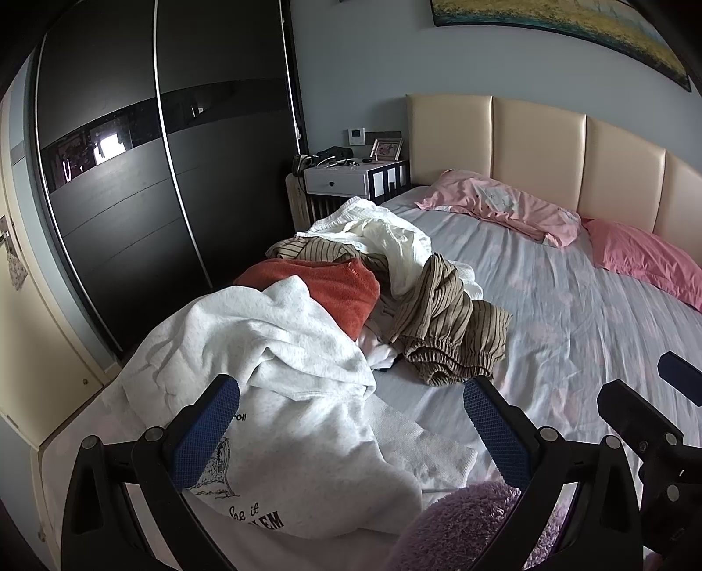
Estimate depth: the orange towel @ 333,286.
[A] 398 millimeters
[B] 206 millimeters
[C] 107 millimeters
[A] 398 millimeters
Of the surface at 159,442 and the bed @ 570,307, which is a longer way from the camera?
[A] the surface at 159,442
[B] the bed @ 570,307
[B] the bed @ 570,307
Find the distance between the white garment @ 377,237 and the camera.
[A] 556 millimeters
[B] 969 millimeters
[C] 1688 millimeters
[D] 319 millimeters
[A] 556 millimeters
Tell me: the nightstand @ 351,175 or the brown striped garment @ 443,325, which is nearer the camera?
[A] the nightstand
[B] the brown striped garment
[B] the brown striped garment
